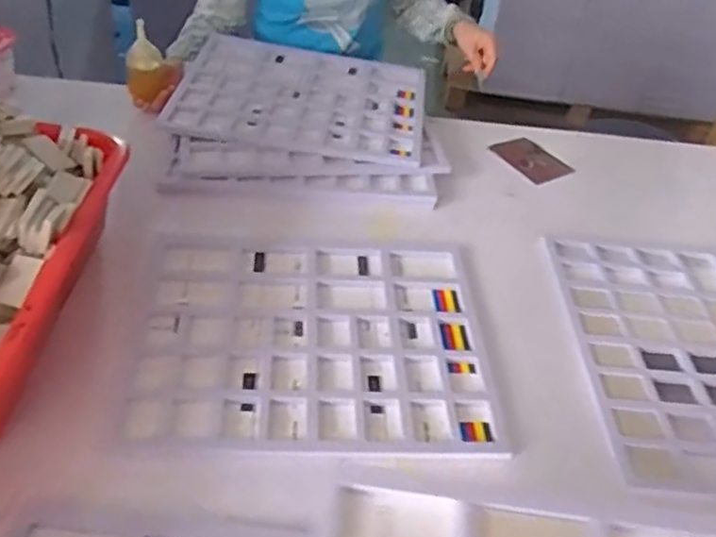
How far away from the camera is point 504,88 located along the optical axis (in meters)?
2.608

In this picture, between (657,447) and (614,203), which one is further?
(614,203)

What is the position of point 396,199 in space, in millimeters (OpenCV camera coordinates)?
(60, -106, 1015)

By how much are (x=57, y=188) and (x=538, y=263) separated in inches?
25.01

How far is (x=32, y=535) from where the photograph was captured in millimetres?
588

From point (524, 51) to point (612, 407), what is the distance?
202.5cm

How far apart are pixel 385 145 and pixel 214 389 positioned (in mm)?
515

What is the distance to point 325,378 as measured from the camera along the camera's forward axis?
767mm

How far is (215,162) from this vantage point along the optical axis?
101.1 cm

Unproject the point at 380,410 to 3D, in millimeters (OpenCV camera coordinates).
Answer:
(25, 159, 743)

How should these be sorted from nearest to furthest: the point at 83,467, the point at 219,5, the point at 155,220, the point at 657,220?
the point at 83,467, the point at 155,220, the point at 657,220, the point at 219,5

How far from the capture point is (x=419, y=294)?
2.901 feet

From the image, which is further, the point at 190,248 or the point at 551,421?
the point at 190,248

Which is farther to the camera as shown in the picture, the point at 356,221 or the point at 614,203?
the point at 614,203

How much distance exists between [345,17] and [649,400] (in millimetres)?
860

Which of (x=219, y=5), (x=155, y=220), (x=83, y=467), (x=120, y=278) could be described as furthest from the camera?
(x=219, y=5)

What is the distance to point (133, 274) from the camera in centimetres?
86.1

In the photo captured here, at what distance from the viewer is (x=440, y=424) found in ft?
2.409

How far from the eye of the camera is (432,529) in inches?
20.00

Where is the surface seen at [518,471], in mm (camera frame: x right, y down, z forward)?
(170, 215, 701)

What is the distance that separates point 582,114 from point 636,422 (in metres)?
2.093

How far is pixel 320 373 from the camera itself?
0.772 m

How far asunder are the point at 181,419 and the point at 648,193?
869 mm
